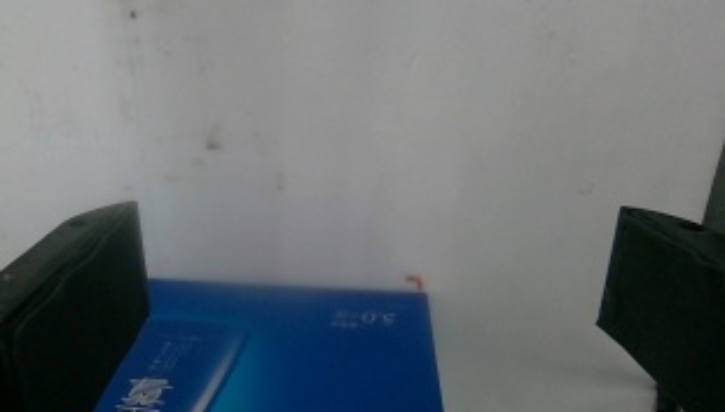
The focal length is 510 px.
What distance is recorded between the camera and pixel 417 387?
0.734 feet

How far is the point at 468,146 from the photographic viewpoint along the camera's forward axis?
0.265m

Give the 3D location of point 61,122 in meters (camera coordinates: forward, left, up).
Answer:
(0.265, 0.166, 0.046)

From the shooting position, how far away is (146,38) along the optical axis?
0.812ft

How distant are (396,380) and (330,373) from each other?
0.029 metres

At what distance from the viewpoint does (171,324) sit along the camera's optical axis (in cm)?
25.6

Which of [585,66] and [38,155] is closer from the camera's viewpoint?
[585,66]

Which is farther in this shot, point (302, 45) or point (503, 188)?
point (503, 188)

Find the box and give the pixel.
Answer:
(293, 389)

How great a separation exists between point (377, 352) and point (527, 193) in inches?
4.47

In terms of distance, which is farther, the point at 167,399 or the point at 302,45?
the point at 302,45

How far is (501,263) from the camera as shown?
289mm

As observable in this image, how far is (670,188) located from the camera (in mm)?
271

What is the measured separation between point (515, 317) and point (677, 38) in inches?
6.44

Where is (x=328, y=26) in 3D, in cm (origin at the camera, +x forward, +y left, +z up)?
(24.4, 1.7, 8.7)

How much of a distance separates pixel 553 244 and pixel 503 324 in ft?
0.183

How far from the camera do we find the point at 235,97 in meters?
0.258

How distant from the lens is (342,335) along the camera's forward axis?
255 millimetres
